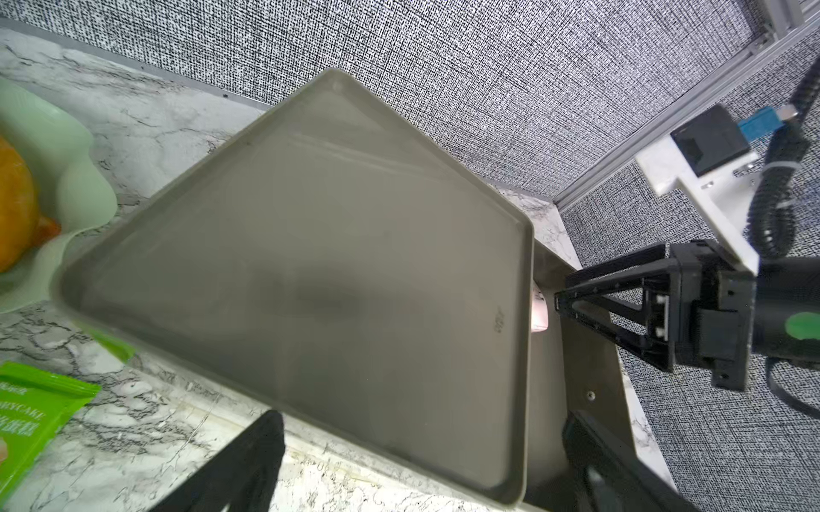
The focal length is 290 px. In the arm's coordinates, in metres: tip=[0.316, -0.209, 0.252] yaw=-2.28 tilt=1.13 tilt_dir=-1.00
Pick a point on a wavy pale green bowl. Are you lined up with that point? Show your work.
Wavy pale green bowl: at (89, 199)
Going straight down, the gripper lands at: (368, 428)
Gap right in the image ≈ -0.194 m
Gap up in the image ≈ 0.155 m
Image right, in the arm's axes = (cos(yaw), sin(yaw)) = (cos(-2.28), sin(-2.28)) = (-0.651, -0.759)
Image up, in the arm's axes = (-sin(yaw), cos(yaw)) = (0.759, -0.651)
Move = gap right × image right + gap up × image up = -0.194 × (-0.651, -0.759) + 0.155 × (0.759, -0.651) = (0.244, 0.046) m
New position = tip + move = (0.316, -0.209) + (0.244, 0.046) = (0.560, -0.163) m
Length of the move = √(0.244² + 0.046²) = 0.248 m
Lined up (within 0.02 m)? 0.248 ≥ 0.02, so no
